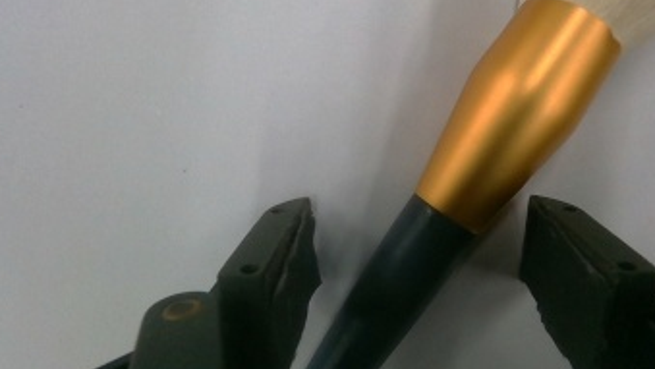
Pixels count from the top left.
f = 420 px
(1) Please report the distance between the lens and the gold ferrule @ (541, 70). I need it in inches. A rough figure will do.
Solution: 3 in, roughly.
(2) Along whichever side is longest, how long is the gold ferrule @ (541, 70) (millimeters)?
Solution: I make the gold ferrule @ (541, 70) about 45 mm.
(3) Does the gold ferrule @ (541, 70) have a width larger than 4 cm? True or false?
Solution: false
